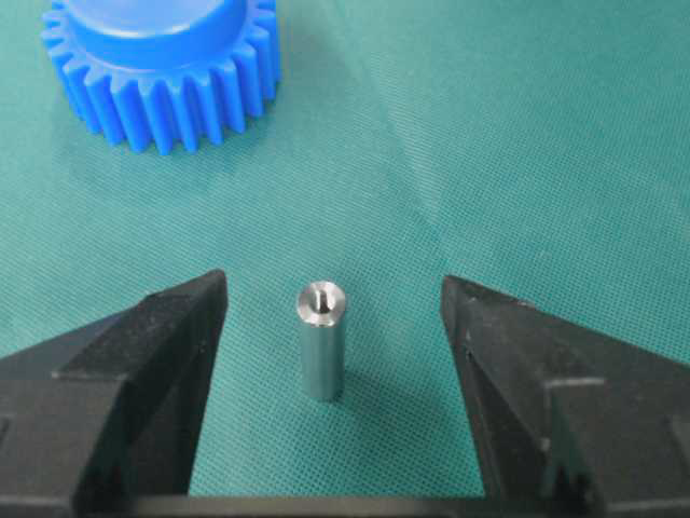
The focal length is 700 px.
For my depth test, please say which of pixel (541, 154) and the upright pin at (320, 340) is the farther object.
Pixel (541, 154) is farther.
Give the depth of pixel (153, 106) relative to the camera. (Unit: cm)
Maybe 22.4 cm.
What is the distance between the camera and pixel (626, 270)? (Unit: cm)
Looks like 21.9 cm.
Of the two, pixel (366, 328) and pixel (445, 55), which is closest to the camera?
Closer: pixel (366, 328)
